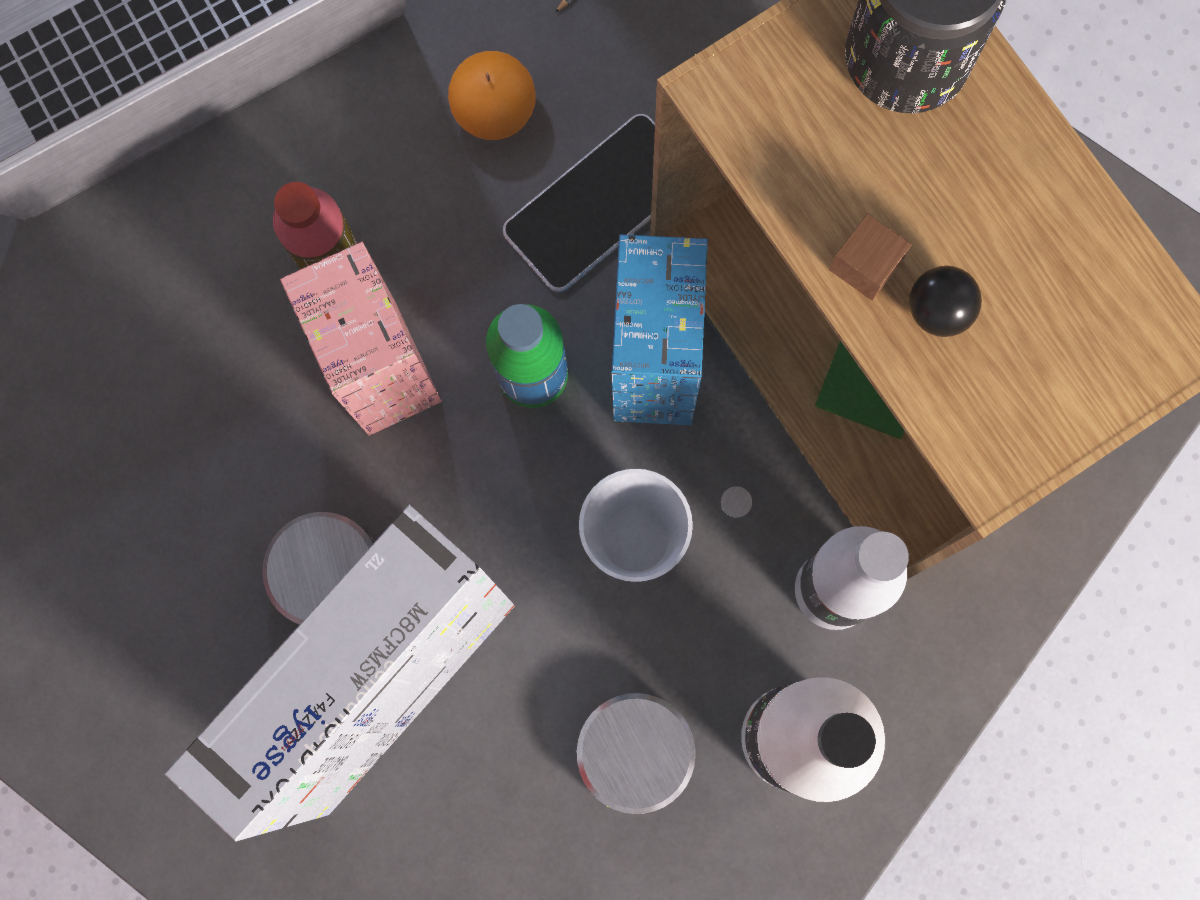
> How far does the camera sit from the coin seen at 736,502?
4.0 ft
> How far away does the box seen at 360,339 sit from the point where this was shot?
3.5 ft
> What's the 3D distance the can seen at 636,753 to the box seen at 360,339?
1.2 ft
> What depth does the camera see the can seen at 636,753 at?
3.7 ft
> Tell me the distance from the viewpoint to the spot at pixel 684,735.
3.8 ft
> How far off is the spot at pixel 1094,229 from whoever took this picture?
3.0 ft
